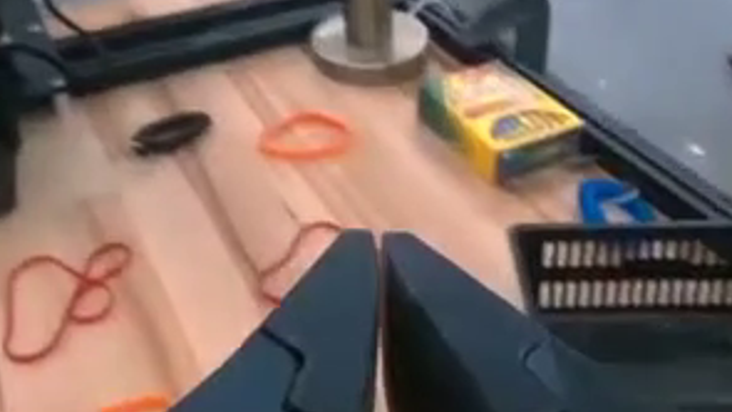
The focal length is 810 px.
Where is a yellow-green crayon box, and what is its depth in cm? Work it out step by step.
Pixel: (487, 110)
Opposite edges: (427, 75), (553, 163)
Size in pixels = sqrt((553 - 427)^2 + (163 - 75)^2) = 154 px
True size: about 11.2 cm
Depth = focal length * true size / size in pixels = 810 * 11.2 / 154 = 58.9 cm
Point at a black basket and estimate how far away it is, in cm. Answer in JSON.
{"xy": [720, 309], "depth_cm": 41.7}
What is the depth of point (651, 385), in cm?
38.5
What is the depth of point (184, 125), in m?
0.587
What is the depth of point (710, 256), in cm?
40.5
